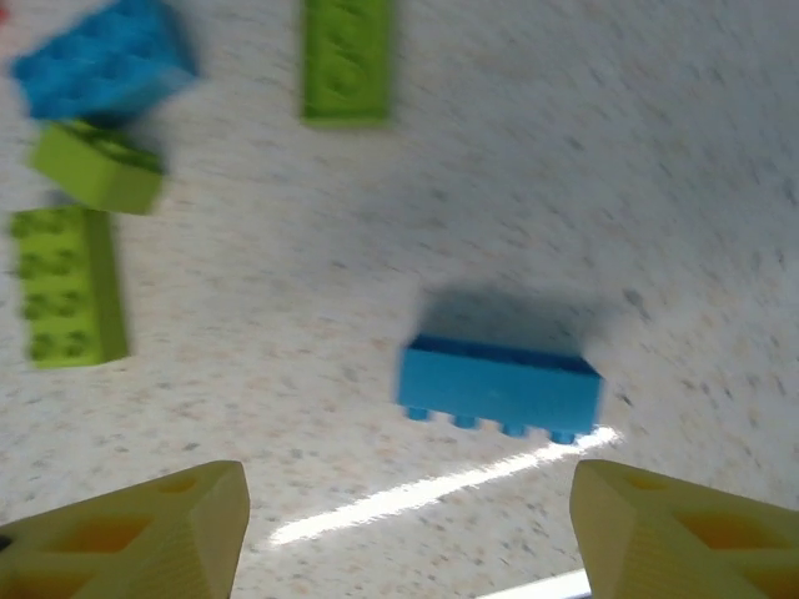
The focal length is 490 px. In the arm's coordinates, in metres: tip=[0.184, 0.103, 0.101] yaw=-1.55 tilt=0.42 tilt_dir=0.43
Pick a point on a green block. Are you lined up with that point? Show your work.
Green block: at (94, 167)
Where the gripper would land: (443, 398)
Gap right in the image ≈ -0.121 m
Gap up in the image ≈ 0.078 m
Image right, in the arm's axes = (cos(yaw), sin(yaw)) = (cos(-1.55), sin(-1.55)) = (0.021, -1.000)
Image up, in the arm's axes = (-sin(yaw), cos(yaw)) = (1.000, 0.021)
Move = gap right × image right + gap up × image up = -0.121 × (0.021, -1.000) + 0.078 × (1.000, 0.021) = (0.075, 0.123) m
Goal = tip + move = (0.184, 0.103) + (0.075, 0.123) = (0.259, 0.226) m
Distance to move = √(0.075² + 0.123²) = 0.144 m
Lined up (within 0.02 m)? 0.144 ≥ 0.02, so no
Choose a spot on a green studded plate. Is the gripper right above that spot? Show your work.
Green studded plate: at (69, 285)
Where the gripper would land: (443, 398)
Gap right in the image ≈ -0.147 m
Gap up in the image ≈ 0.036 m
Image right, in the arm's axes = (cos(yaw), sin(yaw)) = (cos(-1.55), sin(-1.55)) = (0.021, -1.000)
Image up, in the arm's axes = (-sin(yaw), cos(yaw)) = (1.000, 0.021)
Move = gap right × image right + gap up × image up = -0.147 × (0.021, -1.000) + 0.036 × (1.000, 0.021) = (0.033, 0.148) m
Goal = tip + move = (0.184, 0.103) + (0.033, 0.148) = (0.217, 0.251) m
Distance to move = √(0.033² + 0.148²) = 0.152 m
Lined up (within 0.02 m)? 0.152 ≥ 0.02, so no
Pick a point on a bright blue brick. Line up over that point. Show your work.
Bright blue brick: at (499, 389)
Where the gripper would land: (443, 398)
Gap right in the image ≈ 0.017 m
Gap up in the image ≈ 0.003 m
Image right, in the arm's axes = (cos(yaw), sin(yaw)) = (cos(-1.55), sin(-1.55)) = (0.021, -1.000)
Image up, in the arm's axes = (-sin(yaw), cos(yaw)) = (1.000, 0.021)
Move = gap right × image right + gap up × image up = 0.017 × (0.021, -1.000) + 0.003 × (1.000, 0.021) = (0.003, -0.017) m
Goal = tip + move = (0.184, 0.103) + (0.003, -0.017) = (0.187, 0.086) m
Distance to move = √(0.003² + (-0.017)²) = 0.017 m
Already lined up (within 0.02 m)? 0.017 < 0.02, so yes
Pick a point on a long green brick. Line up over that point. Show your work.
Long green brick: at (346, 56)
Where the gripper would land: (443, 398)
Gap right in the image ≈ -0.036 m
Gap up in the image ≈ 0.116 m
Image right, in the arm's axes = (cos(yaw), sin(yaw)) = (cos(-1.55), sin(-1.55)) = (0.021, -1.000)
Image up, in the arm's axes = (-sin(yaw), cos(yaw)) = (1.000, 0.021)
Move = gap right × image right + gap up × image up = -0.036 × (0.021, -1.000) + 0.116 × (1.000, 0.021) = (0.115, 0.038) m
Goal = tip + move = (0.184, 0.103) + (0.115, 0.038) = (0.299, 0.141) m
Distance to move = √(0.115² + 0.038²) = 0.121 m
Already lined up (within 0.02 m)? 0.121 ≥ 0.02, so no
